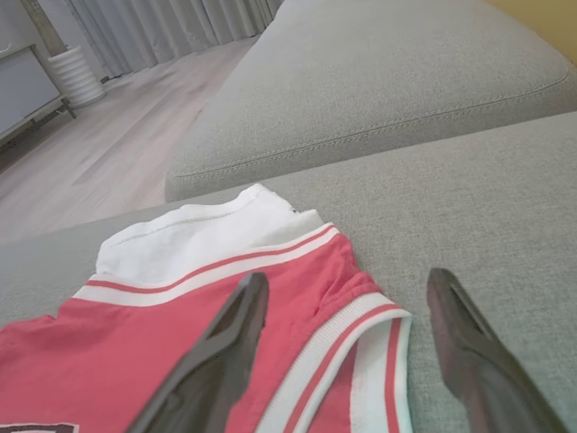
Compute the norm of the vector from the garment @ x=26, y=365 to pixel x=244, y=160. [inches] 13.2 inches
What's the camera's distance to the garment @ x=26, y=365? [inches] 8.4 inches
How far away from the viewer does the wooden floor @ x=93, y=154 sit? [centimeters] 204.2 centimeters
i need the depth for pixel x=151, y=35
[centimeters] 359.4 centimeters
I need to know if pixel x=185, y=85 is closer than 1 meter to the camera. nope
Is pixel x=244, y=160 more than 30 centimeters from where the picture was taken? yep
